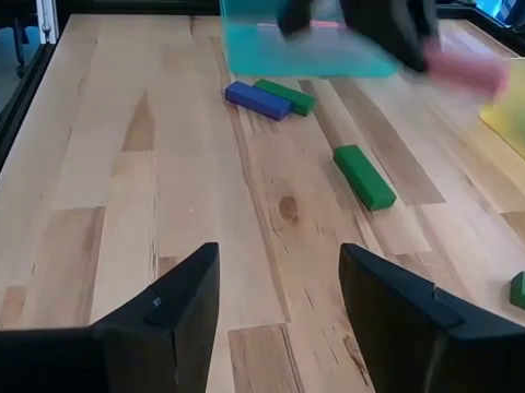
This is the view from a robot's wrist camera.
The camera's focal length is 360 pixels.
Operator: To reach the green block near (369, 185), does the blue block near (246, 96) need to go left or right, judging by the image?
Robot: right
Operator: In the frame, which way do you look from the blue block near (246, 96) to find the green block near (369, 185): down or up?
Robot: down
